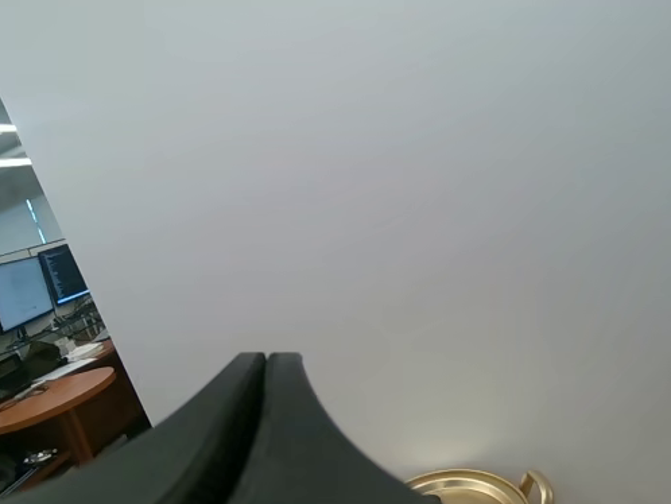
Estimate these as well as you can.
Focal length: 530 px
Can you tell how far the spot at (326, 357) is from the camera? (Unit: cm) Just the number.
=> 56.4
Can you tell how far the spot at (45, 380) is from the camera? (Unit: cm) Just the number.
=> 215.9
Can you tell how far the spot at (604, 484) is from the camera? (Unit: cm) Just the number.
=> 51.4
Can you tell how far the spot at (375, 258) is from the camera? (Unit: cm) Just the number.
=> 52.0
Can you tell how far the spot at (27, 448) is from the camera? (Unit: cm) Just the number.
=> 199.6
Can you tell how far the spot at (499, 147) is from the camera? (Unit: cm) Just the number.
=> 46.3
